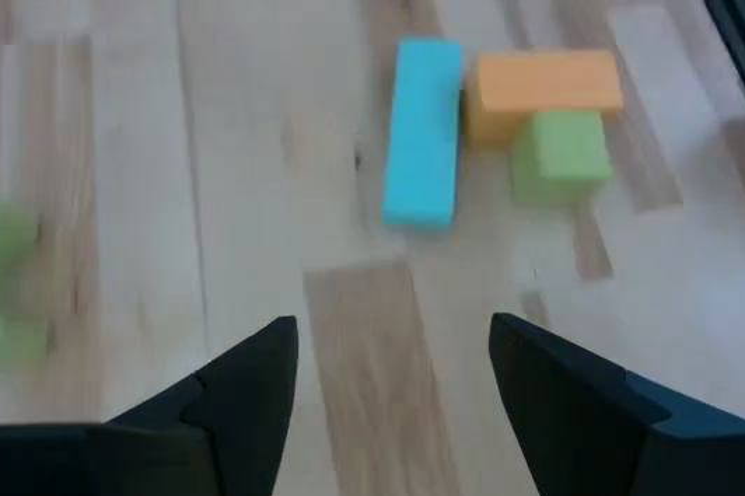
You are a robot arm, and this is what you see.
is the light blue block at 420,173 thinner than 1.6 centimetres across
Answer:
No
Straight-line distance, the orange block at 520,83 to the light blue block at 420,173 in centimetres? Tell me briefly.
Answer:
5.5 centimetres or so.
